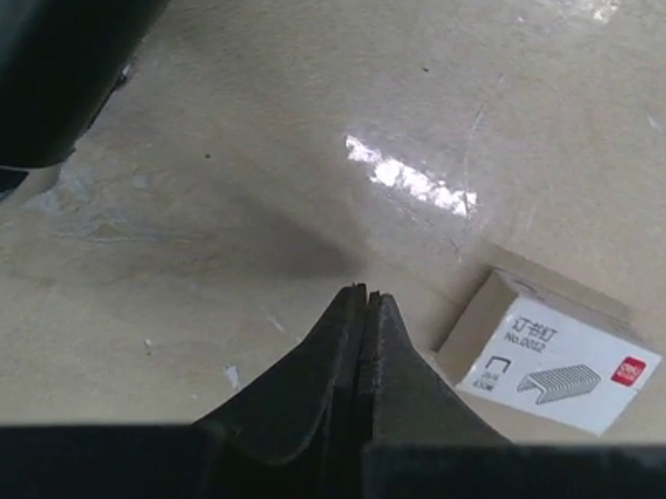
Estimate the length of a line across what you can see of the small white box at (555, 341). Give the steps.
Physical span ≈ 3.2 cm
Endpoints: (525, 411), (573, 303)
Span in the image = sqrt((573 - 525)^2 + (411 - 303)^2) = 118 px
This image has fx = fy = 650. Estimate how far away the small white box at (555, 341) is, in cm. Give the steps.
Depth = focal length * physical span / span in the image = 650 * 3.2 / 118 = 17.6 cm
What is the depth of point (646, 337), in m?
0.20
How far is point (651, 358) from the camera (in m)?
0.18
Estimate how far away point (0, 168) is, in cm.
7.0
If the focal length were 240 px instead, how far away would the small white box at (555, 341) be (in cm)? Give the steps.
Depth = focal length * physical span / span in the image = 240 * 3.2 / 118 = 6.5 cm
